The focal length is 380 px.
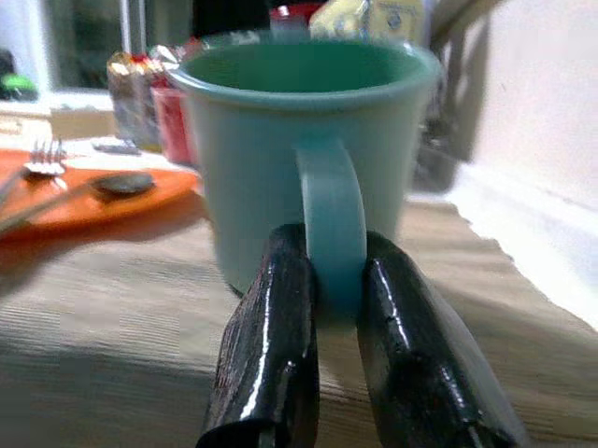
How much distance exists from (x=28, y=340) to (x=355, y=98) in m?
0.119

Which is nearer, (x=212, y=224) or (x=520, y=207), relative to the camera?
(x=212, y=224)

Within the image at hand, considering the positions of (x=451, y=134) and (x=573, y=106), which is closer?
(x=573, y=106)

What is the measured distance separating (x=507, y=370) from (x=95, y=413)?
0.411 feet

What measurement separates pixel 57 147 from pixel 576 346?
1.315 ft

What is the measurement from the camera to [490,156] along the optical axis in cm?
30.7

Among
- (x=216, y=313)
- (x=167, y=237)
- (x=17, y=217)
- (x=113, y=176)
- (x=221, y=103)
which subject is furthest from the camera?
(x=113, y=176)

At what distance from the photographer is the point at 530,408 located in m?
0.097

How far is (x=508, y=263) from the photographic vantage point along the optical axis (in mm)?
194

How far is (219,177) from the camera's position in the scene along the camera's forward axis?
12.3 centimetres

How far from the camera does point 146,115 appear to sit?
54.1 cm

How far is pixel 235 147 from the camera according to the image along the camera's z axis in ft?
0.352

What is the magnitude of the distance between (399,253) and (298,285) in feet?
0.078

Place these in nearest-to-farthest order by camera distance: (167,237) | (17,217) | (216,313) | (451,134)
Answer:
(216,313) < (17,217) < (167,237) < (451,134)

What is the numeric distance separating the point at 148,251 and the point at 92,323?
6.1cm

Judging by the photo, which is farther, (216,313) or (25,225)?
(25,225)

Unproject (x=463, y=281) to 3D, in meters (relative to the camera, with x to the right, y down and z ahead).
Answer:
(0.074, 0.028, 0.170)

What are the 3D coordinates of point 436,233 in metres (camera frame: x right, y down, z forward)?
(0.086, 0.009, 0.236)

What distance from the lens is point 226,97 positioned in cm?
9.8

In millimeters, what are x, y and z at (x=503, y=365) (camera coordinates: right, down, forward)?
(61, 44, 113)

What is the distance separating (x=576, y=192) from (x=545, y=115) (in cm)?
6.3

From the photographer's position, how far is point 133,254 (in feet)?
0.572

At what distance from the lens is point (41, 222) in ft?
0.572
